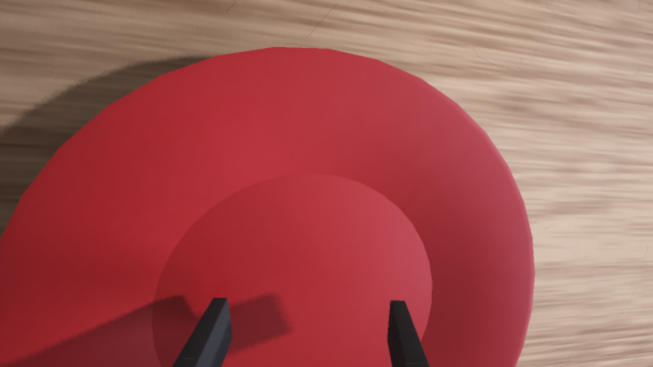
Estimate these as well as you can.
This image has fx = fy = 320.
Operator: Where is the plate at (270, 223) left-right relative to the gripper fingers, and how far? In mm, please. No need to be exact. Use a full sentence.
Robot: Compared with the fingertips, the plate sits off to the side by 18 millimetres to the left.
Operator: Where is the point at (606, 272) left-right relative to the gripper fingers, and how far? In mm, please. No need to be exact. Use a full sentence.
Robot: Compared with the fingertips, the point at (606, 272) sits off to the side by 181 millimetres to the right.
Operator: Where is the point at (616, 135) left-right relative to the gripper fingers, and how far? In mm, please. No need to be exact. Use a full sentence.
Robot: Compared with the fingertips, the point at (616, 135) sits off to the side by 173 millimetres to the right.
